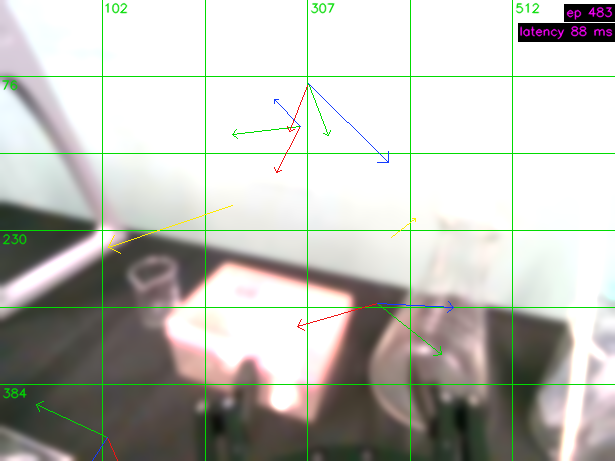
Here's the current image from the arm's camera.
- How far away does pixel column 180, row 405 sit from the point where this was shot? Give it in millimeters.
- 268 mm
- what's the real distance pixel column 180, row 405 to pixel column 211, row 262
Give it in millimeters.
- 183 mm
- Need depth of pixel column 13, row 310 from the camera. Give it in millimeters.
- 338 mm
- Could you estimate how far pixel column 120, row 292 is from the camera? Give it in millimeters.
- 373 mm
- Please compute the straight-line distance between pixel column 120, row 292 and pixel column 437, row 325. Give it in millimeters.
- 299 mm
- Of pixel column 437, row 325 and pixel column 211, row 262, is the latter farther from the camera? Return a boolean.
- true
